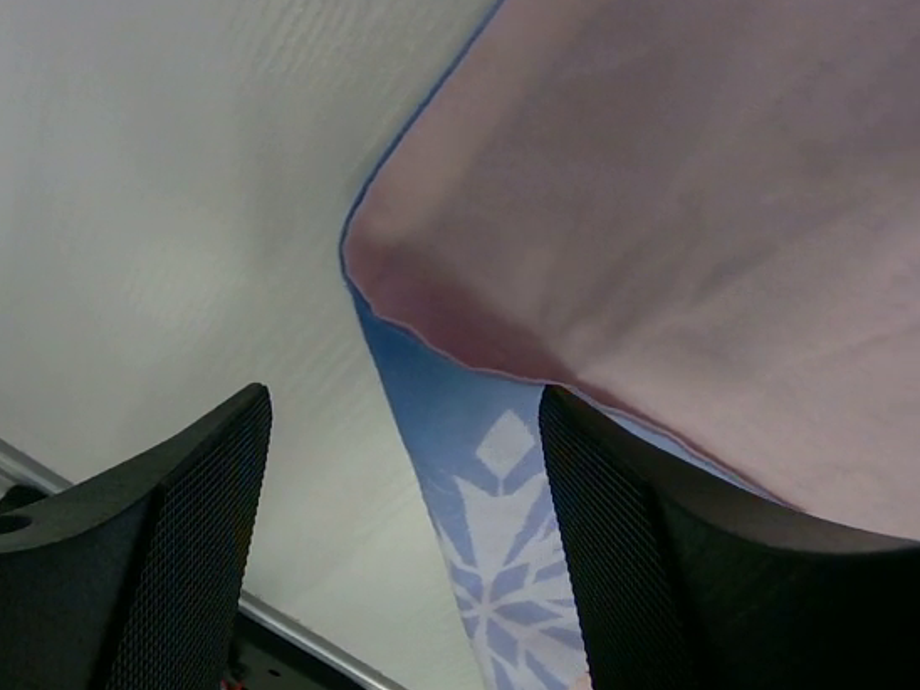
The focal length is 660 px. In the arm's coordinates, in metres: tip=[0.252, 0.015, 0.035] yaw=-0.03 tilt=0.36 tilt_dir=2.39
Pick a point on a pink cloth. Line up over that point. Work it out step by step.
Pink cloth: pixel (669, 200)
Spot straight below the gripper: (421, 355)
Gap right in the picture ≈ 0.048 m
Gap up in the picture ≈ 0.046 m
Picture right, in the arm's axes = (cos(yaw), sin(yaw)) = (cos(-0.03), sin(-0.03)) = (1.000, -0.030)
Picture up, in the arm's axes = (-sin(yaw), cos(yaw)) = (0.030, 1.000)
Move = gap right * picture right + gap up * picture up = 0.048 * (1.000, -0.030) + 0.046 * (0.030, 1.000) = (0.049, 0.045) m
New position = tip + move = (0.252, 0.015) + (0.049, 0.045) = (0.301, 0.060) m
Distance to move = sqrt(0.049^2 + 0.045^2) = 0.067 m
Lined up before moving (within 0.02 m)? 0.067 >= 0.02, so no
